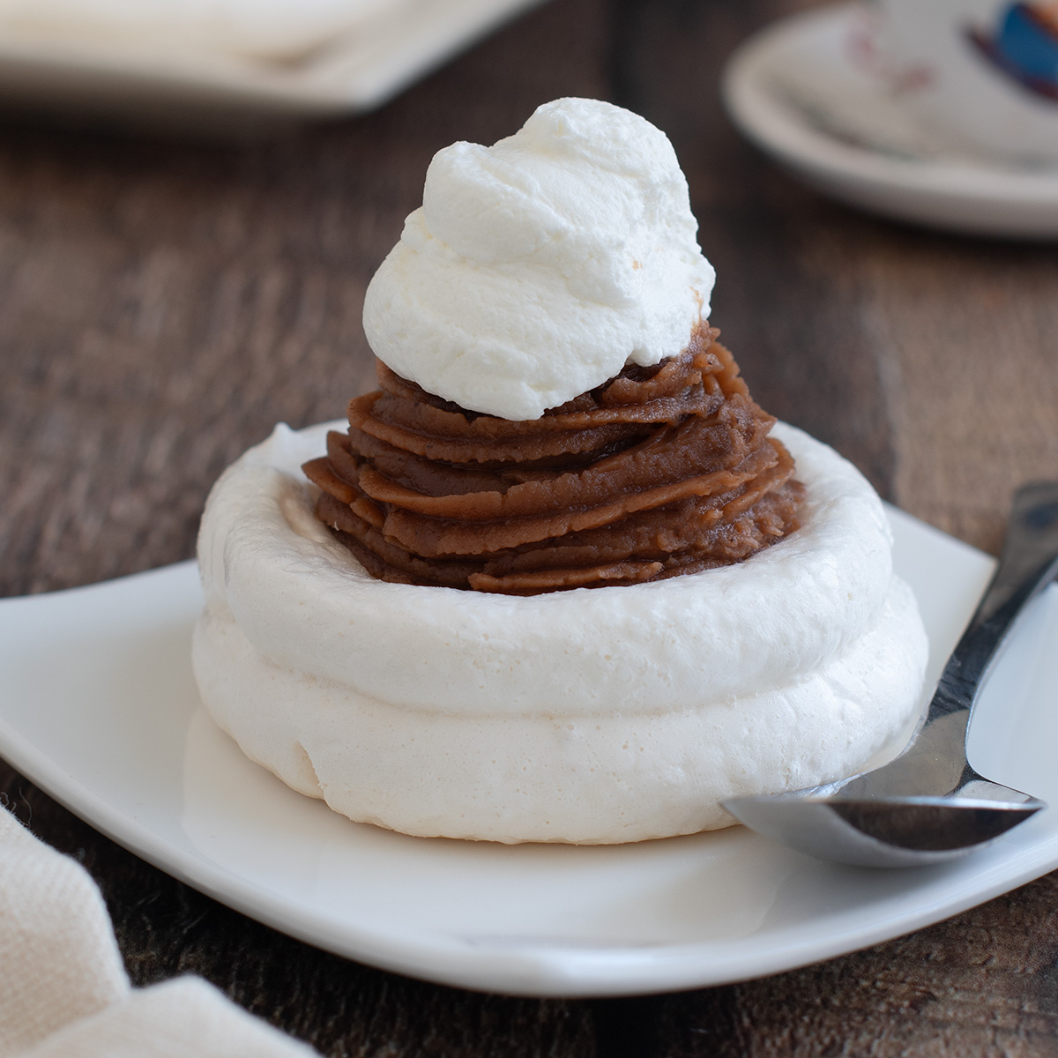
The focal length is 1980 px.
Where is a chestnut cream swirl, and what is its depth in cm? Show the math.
Location: (562, 481)
Endpoints: (317, 502), (792, 465)
Apparent span = sqrt((792 - 317)**2 + (502 - 465)**2) = 476 px
Real span ~ 6.0 cm
Distance from the camera = focal length * real span / apparent span = 1980 * 6.0 / 476 = 25.0 cm
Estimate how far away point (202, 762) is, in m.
0.254
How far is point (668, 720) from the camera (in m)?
0.238
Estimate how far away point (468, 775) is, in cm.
23.5
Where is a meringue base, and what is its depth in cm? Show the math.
Location: (575, 726)
Endpoints: (199, 674), (919, 674)
Apparent span = 919 - 199 = 720 px
Real span ~ 8.7 cm
Distance from the camera = focal length * real span / apparent span = 1980 * 8.7 / 720 = 23.9 cm
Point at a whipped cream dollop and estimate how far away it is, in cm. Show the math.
Location: (541, 264)
Endpoints: (383, 361), (681, 175)
Apparent span = sqrt((681 - 383)**2 + (361 - 175)**2) = 351 px
Real span ~ 4.3 cm
Distance from the camera = focal length * real span / apparent span = 1980 * 4.3 / 351 = 24.3 cm
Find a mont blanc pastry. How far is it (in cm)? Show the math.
Location: (554, 533)
Endpoints: (532, 115), (575, 840)
Apparent span = sqrt((575 - 532)**2 + (840 - 115)**2) = 726 px
Real span ~ 9.0 cm
Distance from the camera = focal length * real span / apparent span = 1980 * 9.0 / 726 = 24.5 cm
